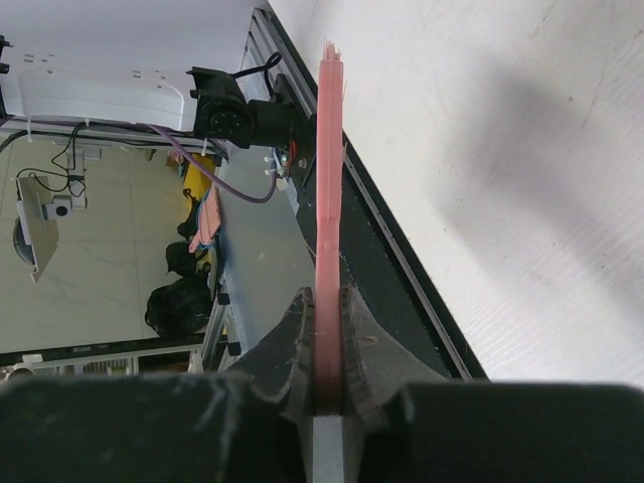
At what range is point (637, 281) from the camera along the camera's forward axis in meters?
0.225

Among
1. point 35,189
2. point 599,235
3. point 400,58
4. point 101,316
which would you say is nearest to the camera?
point 599,235

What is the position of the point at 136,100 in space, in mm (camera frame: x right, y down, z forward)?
(-221, -168, 516)

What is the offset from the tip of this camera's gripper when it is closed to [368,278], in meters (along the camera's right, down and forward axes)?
(0.048, 0.021, 0.309)

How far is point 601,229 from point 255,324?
2.096 ft

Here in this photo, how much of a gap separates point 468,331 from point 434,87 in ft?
0.671

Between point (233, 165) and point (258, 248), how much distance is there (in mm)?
233

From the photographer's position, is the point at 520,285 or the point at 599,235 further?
the point at 520,285

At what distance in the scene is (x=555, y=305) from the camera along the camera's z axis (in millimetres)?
266

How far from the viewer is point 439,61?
1.175 feet

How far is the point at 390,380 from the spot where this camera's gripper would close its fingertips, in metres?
0.078

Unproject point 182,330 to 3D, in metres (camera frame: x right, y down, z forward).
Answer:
(-0.897, 0.566, 2.771)

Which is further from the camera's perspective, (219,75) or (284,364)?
(219,75)

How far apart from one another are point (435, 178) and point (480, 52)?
0.331 ft

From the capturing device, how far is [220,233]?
1.003m

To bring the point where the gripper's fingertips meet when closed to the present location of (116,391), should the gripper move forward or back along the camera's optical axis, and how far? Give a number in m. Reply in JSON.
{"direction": "back", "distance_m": 0.116}

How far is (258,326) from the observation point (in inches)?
30.58

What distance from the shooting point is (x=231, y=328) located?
92.8 centimetres

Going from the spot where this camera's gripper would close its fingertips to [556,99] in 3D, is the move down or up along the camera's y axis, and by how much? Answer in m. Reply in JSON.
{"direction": "up", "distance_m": 0.106}

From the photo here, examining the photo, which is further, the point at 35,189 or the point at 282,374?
the point at 35,189

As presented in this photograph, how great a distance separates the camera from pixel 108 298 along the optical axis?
2854 mm

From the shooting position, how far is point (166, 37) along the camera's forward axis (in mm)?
796

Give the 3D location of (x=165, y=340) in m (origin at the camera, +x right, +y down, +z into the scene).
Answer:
(-1.018, 0.639, 2.805)

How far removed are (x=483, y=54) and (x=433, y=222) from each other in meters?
0.134

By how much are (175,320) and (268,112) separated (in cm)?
239.4

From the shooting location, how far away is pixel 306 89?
0.590 metres

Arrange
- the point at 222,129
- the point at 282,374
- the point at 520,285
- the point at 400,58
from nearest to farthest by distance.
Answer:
the point at 282,374
the point at 520,285
the point at 400,58
the point at 222,129
